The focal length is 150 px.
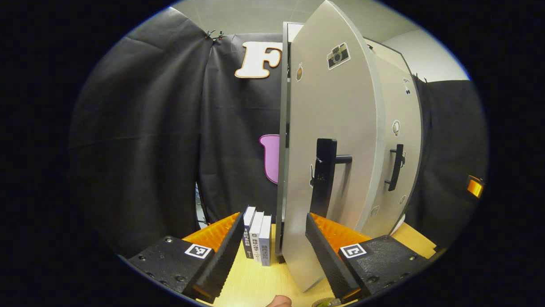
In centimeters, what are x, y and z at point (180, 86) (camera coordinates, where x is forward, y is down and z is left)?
(44.7, -31.9, 39.4)

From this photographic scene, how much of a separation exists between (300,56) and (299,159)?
0.262 meters

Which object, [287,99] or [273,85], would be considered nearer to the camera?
[287,99]

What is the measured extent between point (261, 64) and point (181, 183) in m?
0.764

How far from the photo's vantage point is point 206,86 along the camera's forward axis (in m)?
0.619

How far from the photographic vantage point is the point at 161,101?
14.27 inches

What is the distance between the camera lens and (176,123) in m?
0.473

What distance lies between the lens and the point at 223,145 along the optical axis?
0.701 meters

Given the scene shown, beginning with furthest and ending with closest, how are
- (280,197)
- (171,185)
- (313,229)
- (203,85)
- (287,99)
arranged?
(203,85)
(171,185)
(280,197)
(287,99)
(313,229)

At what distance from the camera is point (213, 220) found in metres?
0.726

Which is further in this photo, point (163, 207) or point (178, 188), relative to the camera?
point (178, 188)

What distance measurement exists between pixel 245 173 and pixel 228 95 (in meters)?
0.475

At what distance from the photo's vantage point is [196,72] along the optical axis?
1.736ft

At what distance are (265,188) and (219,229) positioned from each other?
0.672 metres

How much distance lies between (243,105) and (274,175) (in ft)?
1.447

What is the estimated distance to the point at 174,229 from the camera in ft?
1.353

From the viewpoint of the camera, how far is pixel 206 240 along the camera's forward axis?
0.078m

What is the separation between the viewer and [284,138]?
33.4 centimetres

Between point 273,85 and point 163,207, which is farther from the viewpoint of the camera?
point 273,85

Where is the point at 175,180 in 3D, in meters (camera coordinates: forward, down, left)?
(0.477, 0.123, 0.399)

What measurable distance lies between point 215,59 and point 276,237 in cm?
101.2

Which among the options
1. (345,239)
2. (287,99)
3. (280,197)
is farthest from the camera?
(280,197)

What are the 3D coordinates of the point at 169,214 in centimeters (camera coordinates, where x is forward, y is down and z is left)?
(40.5, 27.6, 41.4)
